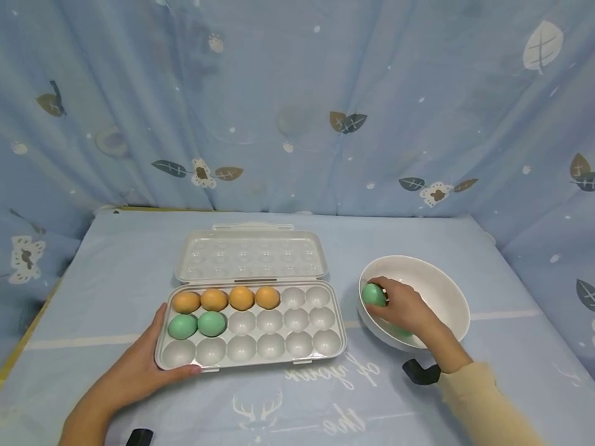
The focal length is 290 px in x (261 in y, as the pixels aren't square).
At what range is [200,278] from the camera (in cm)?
57.3

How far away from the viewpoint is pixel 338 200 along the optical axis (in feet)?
2.512

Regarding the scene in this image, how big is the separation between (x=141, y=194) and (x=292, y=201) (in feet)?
1.196

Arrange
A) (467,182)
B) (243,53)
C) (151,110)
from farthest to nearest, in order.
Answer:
1. (467,182)
2. (151,110)
3. (243,53)

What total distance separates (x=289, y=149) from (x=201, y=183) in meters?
0.234

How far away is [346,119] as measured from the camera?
0.574 m

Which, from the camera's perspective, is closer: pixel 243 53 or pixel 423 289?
pixel 243 53

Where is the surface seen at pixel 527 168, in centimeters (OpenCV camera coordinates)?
(54.9, -14.4, 68.3)

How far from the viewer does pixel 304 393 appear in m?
0.466

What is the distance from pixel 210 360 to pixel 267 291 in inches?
6.03

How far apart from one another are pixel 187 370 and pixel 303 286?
249mm

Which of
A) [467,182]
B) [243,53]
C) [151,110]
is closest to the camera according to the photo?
[243,53]

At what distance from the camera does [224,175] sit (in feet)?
2.182

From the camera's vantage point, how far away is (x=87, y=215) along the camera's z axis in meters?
0.688

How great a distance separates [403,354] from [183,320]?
393mm

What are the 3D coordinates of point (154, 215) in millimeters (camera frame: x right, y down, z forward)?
(-342, -21, 714)

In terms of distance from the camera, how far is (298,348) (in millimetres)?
501

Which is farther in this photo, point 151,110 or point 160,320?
point 151,110

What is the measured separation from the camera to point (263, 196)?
28.54 inches

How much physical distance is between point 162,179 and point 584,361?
0.962 meters

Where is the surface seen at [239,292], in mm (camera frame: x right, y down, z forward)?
(-106, 141, 541)

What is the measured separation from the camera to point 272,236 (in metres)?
0.694

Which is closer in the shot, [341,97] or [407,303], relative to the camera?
[407,303]
